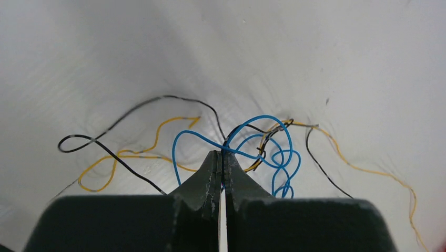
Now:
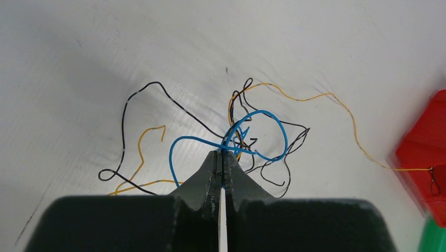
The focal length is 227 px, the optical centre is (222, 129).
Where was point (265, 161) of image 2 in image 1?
hidden
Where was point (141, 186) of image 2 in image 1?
hidden
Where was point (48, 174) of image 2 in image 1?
[112, 144]
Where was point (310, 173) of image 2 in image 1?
hidden
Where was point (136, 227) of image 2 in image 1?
on the gripper
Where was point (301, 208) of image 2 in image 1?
on the gripper
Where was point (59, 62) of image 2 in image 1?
[176, 32]
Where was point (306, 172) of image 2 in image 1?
hidden
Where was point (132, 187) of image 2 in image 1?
hidden
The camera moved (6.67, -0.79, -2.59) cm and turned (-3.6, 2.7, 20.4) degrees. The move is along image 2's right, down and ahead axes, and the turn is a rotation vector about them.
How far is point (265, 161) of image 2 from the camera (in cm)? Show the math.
Same point in image 1: hidden, so can't triangulate
Depth ≈ 28.5 cm
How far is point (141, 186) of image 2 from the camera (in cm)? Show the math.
Same point in image 1: hidden, so can't triangulate
Depth ≈ 22.9 cm
